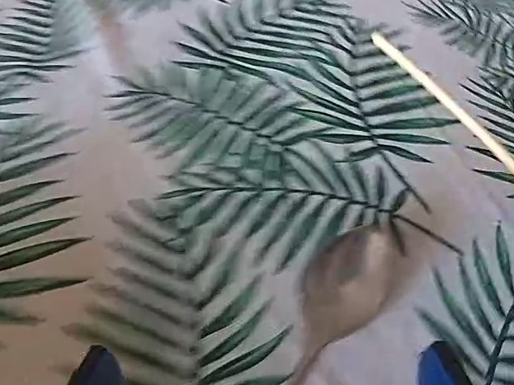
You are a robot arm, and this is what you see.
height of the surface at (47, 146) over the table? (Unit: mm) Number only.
0
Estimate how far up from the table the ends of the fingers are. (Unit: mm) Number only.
44
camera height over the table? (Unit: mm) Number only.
170
